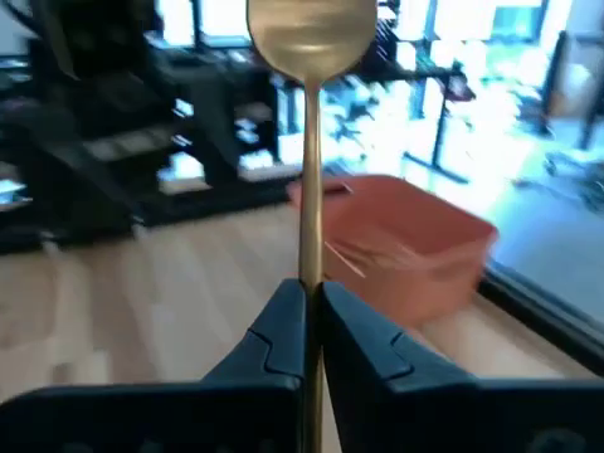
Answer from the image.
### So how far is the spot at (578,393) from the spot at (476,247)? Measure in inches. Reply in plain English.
roughly 13.8 inches

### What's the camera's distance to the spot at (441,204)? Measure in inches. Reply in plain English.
Looks like 18.0 inches.

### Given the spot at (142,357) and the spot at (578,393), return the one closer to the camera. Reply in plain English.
The spot at (578,393) is closer.

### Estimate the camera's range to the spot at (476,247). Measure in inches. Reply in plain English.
Around 14.2 inches.

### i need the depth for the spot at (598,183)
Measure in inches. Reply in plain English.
The camera is 116.6 inches from the spot at (598,183).

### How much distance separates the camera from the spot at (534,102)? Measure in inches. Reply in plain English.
It's about 154.8 inches away.

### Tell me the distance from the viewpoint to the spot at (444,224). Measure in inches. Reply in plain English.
17.9 inches, roughly.

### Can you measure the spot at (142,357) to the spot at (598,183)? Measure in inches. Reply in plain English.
136.3 inches or so.

